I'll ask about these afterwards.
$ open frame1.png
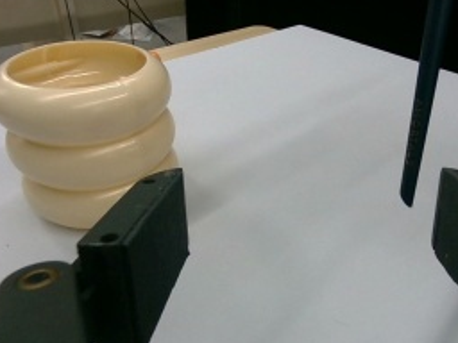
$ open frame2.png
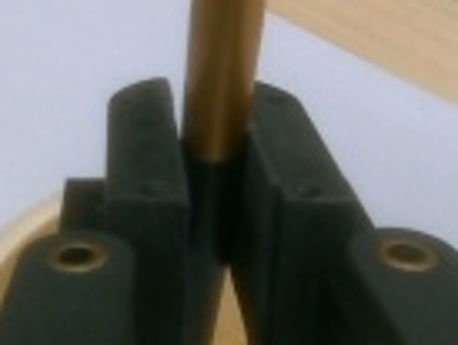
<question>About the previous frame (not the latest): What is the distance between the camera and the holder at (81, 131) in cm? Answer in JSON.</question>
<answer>{"estimate_cm": 22.3}</answer>
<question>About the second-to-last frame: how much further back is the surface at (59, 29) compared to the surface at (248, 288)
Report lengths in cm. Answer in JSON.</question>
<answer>{"estimate_cm": 151.6}</answer>
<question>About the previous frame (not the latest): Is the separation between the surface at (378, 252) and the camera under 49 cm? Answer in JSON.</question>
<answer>{"estimate": true}</answer>
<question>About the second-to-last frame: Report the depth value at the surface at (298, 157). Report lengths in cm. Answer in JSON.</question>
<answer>{"estimate_cm": 34.4}</answer>
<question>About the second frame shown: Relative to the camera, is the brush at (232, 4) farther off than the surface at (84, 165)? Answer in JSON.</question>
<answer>{"estimate": false}</answer>
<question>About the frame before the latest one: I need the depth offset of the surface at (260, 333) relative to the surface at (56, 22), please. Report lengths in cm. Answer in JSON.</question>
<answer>{"estimate_cm": -151.8}</answer>
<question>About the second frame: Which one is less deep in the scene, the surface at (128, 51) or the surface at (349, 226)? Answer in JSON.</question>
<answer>{"estimate": "surface at (349, 226)"}</answer>
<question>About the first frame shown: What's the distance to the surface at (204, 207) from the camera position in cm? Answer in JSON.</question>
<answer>{"estimate_cm": 29.0}</answer>
